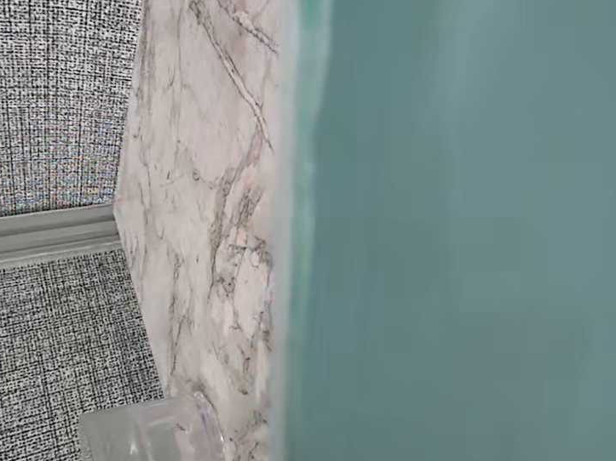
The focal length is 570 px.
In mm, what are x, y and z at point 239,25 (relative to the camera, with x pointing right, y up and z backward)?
(-36, 100, -297)

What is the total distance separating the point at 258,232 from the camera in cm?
31.1

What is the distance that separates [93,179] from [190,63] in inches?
12.79

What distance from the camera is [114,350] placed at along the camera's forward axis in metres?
0.63

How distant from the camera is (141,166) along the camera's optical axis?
0.50m

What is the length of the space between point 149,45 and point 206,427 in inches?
10.71

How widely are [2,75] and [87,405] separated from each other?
1.047 ft

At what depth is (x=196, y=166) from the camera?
38.2 cm

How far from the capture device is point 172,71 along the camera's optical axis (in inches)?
15.49

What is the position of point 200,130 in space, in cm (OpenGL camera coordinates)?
(-7.0, 6.0, -36.6)

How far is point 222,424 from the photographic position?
1.339ft

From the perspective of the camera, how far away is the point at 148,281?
1.746ft

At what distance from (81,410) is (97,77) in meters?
0.32

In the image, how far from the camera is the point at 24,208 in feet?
2.08

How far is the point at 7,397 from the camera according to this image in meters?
0.56

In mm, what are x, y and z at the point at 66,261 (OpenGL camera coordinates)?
(-286, -35, -661)
